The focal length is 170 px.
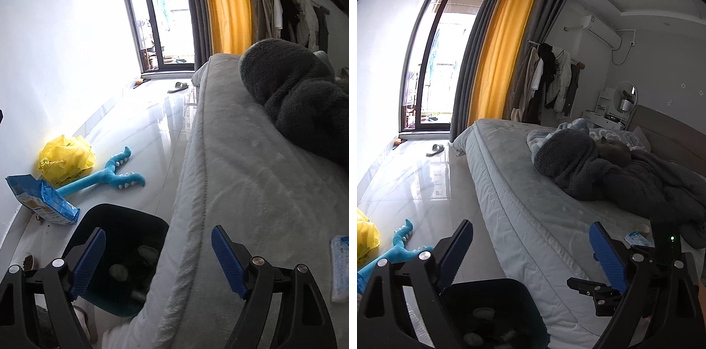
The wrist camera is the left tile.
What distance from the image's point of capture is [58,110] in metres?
0.83

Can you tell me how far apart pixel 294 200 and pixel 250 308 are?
152 millimetres

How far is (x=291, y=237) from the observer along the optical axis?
0.412 feet

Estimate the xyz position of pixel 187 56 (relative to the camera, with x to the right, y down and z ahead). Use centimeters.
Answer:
(21.2, -154.6, 182.2)

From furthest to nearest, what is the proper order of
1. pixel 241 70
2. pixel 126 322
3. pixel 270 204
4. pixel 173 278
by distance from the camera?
1. pixel 241 70
2. pixel 126 322
3. pixel 270 204
4. pixel 173 278

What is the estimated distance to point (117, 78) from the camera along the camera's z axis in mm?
1431

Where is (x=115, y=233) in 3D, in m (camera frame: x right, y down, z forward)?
(-0.168, 0.171, 0.446)

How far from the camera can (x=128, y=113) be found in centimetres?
128.9

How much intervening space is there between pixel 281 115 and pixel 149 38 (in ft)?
7.32

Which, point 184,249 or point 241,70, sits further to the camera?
point 241,70

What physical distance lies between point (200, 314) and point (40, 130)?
1.07 metres

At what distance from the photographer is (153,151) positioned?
92.0 centimetres

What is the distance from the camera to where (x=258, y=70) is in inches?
9.78

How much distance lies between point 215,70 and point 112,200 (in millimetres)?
699

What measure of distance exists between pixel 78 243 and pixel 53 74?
1.02 meters

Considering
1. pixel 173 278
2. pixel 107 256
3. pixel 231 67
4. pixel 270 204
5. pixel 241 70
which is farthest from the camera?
pixel 231 67

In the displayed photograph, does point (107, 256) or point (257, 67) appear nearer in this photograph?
point (257, 67)

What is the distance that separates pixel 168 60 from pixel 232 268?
2418 millimetres

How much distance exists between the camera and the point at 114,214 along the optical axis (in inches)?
14.88

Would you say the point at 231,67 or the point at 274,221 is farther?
the point at 231,67

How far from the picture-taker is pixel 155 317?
0.362 feet

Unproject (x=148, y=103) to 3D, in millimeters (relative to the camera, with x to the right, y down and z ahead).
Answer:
(-216, -622, 1368)

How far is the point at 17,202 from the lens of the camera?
0.59m
